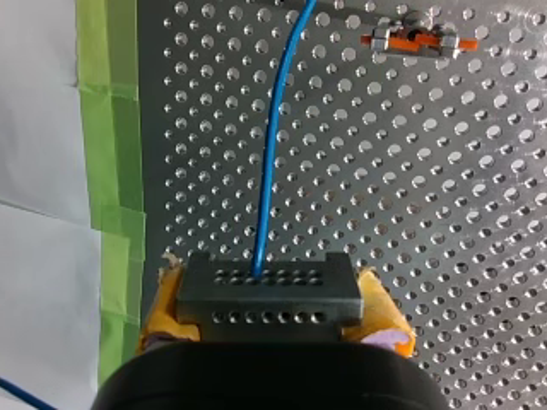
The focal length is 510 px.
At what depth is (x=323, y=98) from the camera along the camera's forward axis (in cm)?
36.3

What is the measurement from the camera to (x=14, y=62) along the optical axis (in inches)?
16.22

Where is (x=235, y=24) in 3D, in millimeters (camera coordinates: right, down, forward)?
(-27, -125, 360)

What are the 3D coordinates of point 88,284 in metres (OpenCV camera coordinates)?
(-0.172, 0.074, 0.473)

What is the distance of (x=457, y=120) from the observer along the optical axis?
0.346 m

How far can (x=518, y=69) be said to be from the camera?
1.077 feet

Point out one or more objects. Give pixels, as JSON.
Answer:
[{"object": "connector", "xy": [269, 289]}]

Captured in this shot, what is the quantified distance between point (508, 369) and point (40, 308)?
427 mm

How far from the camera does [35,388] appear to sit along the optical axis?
551 mm

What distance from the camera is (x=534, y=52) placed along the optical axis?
326 millimetres

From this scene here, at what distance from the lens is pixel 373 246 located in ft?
1.282

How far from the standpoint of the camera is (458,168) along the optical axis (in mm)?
356

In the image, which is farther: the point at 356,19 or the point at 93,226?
the point at 93,226

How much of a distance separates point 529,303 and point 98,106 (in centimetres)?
35.7

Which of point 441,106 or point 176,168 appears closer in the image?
point 441,106

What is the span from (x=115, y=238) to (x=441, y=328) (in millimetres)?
280

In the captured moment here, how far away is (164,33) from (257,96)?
8.0cm

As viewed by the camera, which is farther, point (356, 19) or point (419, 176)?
point (419, 176)
